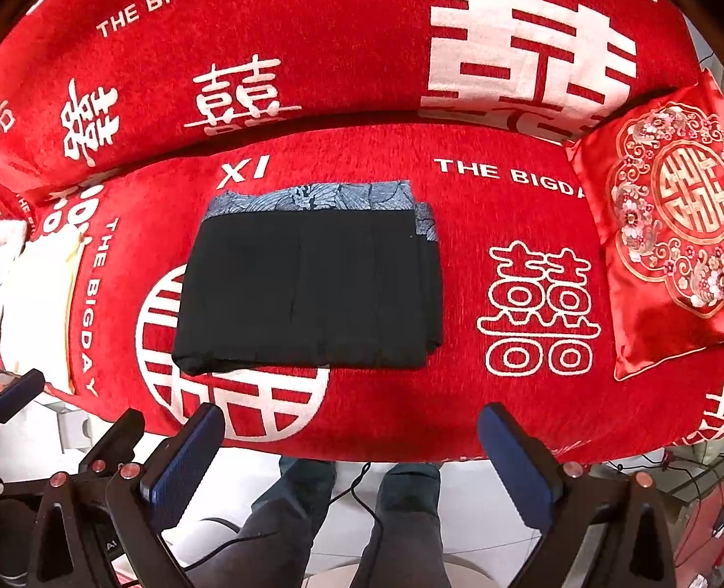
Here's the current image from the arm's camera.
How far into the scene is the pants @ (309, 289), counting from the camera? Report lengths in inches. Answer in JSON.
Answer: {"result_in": 11.6}
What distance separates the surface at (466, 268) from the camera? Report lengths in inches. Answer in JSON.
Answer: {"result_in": 14.0}
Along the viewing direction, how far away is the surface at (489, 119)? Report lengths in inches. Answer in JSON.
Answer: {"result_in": 16.5}
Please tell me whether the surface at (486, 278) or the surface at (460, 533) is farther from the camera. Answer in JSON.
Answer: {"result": "surface at (460, 533)"}
